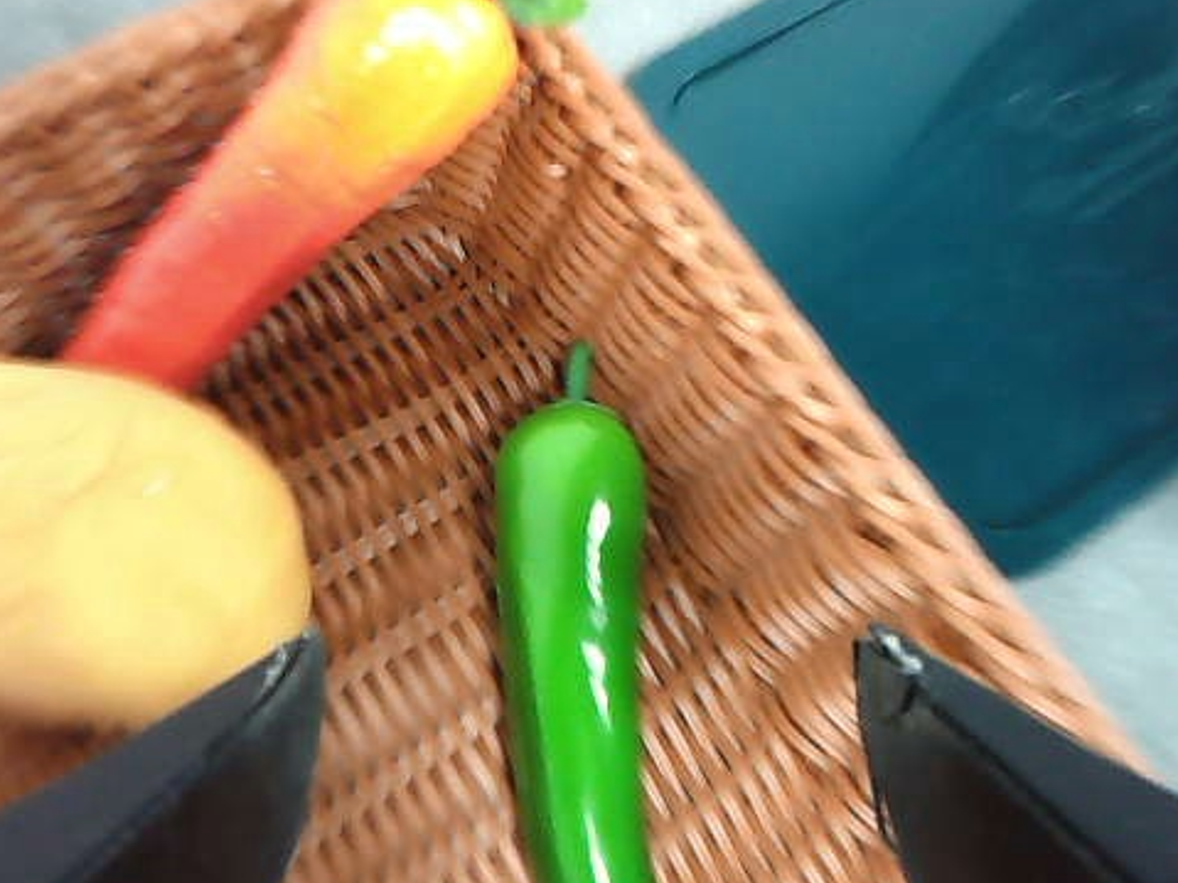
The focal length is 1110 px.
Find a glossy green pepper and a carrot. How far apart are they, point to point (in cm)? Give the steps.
Glossy green pepper: at (571, 478), depth ≈ 23.4 cm
Carrot: at (397, 60), depth ≈ 22.3 cm
Gap in the image plane ≈ 9.1 cm
Depth gap = 23.4 - 22.3 = 1.1 cm
Distance = √(gap in the image plane² + depth gap²) = √(9.1² + 1.1²) = 9.2 cm
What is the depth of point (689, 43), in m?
0.313
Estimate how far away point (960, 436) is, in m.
0.281
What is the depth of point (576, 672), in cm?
22.8
